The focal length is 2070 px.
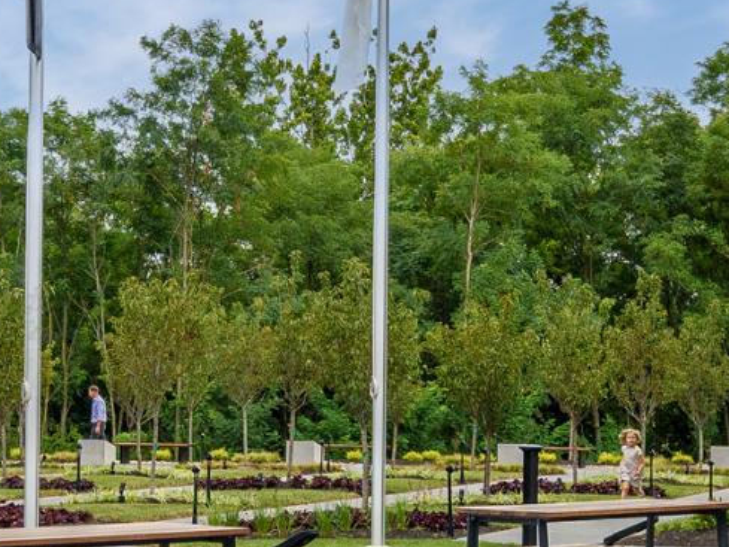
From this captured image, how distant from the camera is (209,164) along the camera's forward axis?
208 feet

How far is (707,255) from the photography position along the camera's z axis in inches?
2485

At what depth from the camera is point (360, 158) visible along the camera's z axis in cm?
6749

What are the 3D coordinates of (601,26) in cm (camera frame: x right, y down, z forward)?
(813, -862, 7367)

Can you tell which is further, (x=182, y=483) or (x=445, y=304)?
(x=445, y=304)

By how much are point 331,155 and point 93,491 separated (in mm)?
41109

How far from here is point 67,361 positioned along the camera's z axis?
63705 mm

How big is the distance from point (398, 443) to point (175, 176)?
43.2ft

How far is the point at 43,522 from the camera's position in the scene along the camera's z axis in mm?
23207

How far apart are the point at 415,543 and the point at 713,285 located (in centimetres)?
4189

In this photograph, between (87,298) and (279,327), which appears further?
(87,298)

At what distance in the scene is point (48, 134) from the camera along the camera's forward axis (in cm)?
6276

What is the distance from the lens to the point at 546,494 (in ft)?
115

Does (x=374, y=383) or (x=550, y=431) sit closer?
(x=374, y=383)

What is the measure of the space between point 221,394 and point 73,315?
902cm

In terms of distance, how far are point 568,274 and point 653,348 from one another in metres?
16.5

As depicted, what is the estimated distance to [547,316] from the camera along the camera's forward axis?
51.2m

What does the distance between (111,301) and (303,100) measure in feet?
39.7

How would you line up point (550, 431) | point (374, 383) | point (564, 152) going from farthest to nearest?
point (564, 152) → point (550, 431) → point (374, 383)

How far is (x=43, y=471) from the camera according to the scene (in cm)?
3962

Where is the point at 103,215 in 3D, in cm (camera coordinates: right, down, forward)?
(-787, -175, 6220)

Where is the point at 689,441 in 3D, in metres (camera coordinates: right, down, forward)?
(8.64, 4.53, 57.54)

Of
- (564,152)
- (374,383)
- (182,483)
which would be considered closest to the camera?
(374,383)
